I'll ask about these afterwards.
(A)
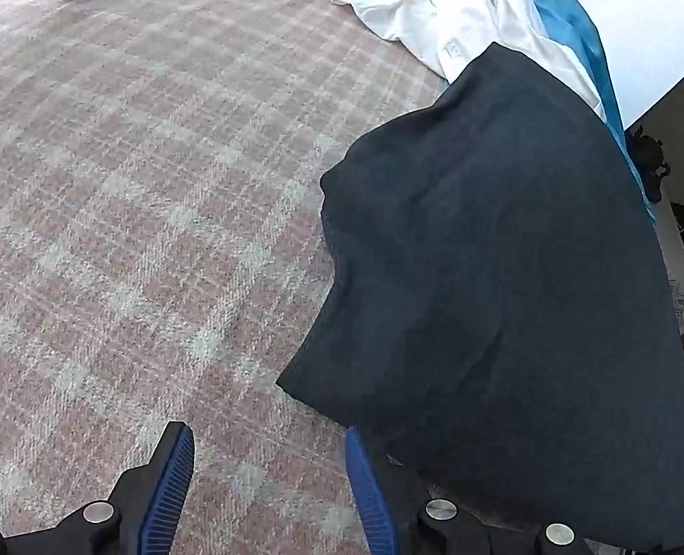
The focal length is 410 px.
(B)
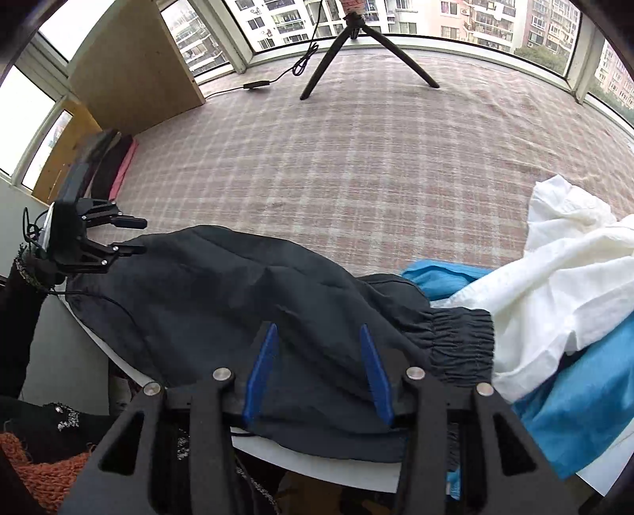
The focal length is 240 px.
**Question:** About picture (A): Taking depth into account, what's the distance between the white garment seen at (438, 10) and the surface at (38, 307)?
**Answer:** 40.6 centimeters

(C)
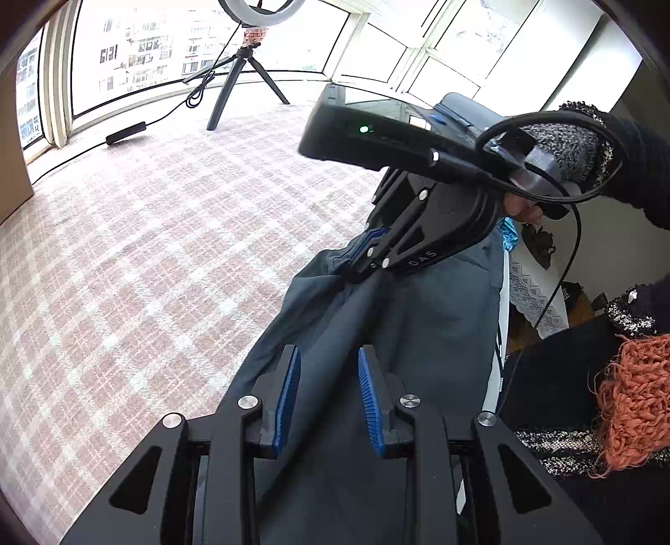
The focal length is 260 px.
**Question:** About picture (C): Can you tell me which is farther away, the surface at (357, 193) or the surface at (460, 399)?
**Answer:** the surface at (357, 193)

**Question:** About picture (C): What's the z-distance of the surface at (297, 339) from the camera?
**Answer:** 20.4 centimeters

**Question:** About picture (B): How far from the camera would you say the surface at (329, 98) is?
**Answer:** 35.6 centimeters

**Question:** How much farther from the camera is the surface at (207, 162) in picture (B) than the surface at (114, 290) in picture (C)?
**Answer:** 22.1 centimeters

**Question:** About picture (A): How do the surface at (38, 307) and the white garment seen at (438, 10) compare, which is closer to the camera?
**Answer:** the surface at (38, 307)

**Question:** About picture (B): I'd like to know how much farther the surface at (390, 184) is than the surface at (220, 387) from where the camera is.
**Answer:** 21.8 centimeters

